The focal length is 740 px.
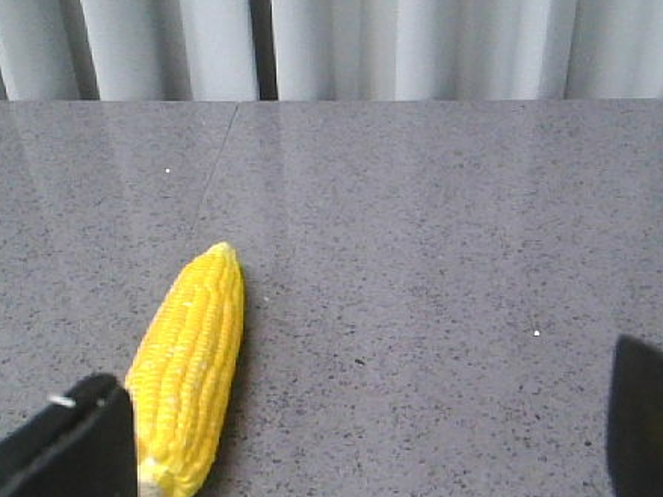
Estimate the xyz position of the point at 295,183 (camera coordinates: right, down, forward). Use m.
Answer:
(-0.029, -0.051, 0.586)

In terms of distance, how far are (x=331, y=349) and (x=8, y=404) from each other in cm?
17.2

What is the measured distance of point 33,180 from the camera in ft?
1.97

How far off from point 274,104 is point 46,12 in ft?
0.74

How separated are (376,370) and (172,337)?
4.48 inches

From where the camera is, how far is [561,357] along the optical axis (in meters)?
0.42

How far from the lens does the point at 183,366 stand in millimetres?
353

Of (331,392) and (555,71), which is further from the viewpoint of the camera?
(555,71)

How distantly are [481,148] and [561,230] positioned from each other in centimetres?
13.3

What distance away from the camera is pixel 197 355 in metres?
0.36

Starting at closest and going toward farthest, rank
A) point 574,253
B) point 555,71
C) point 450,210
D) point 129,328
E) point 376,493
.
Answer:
point 376,493 < point 129,328 < point 574,253 < point 450,210 < point 555,71

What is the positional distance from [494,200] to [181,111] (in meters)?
0.31

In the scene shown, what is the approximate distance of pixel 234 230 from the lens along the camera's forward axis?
532 millimetres

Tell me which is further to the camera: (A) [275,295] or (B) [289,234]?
(B) [289,234]

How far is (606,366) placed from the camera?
0.41 meters

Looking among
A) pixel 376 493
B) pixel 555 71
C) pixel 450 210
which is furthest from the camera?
pixel 555 71

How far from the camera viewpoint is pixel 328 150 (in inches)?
24.81

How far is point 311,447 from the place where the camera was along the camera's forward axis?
37.1cm

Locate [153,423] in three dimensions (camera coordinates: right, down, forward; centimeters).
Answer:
(-7.6, 7.5, 32.6)

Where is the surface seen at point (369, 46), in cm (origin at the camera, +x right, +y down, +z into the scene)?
(3.6, -19.4, 70.6)

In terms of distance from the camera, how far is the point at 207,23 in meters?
0.69

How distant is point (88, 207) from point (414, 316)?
10.57 inches

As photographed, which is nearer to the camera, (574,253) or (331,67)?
(574,253)
